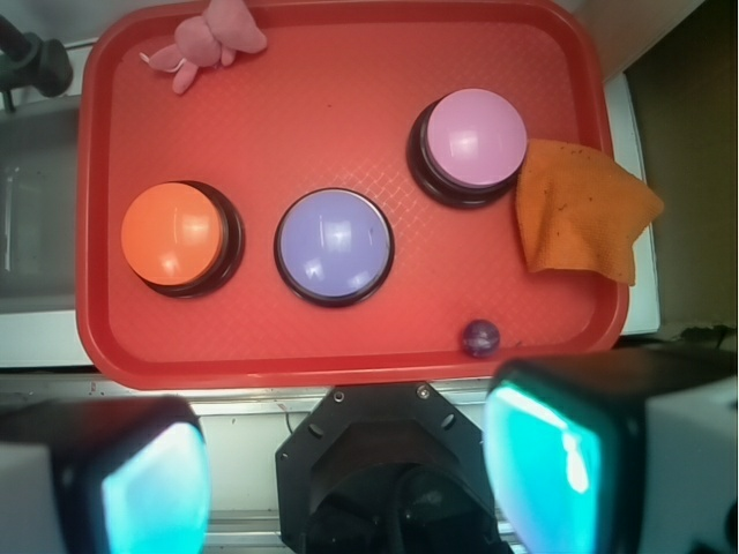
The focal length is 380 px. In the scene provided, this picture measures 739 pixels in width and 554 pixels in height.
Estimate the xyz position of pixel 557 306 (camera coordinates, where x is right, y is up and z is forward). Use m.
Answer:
(0.158, -0.018, 0.288)

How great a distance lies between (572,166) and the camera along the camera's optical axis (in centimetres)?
27.3

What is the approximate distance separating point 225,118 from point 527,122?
0.238m

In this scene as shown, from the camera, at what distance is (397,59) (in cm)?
29.8

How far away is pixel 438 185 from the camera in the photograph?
27.6 cm

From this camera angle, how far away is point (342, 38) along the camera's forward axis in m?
0.298

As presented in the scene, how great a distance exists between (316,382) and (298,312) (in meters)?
0.053

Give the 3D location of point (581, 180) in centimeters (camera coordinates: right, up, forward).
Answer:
(16.9, 7.5, 27.1)

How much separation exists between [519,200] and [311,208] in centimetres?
15.3

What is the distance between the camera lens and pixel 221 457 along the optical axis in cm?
27.9

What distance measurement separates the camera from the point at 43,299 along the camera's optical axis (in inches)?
11.31

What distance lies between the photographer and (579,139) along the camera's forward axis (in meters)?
0.295

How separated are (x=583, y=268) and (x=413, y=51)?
0.213m

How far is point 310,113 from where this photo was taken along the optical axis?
294 mm

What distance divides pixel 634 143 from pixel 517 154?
124mm

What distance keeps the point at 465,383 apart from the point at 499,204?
139 mm

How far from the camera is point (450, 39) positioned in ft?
0.982

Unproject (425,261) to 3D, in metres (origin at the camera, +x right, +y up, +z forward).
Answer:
(0.056, 0.016, 0.289)
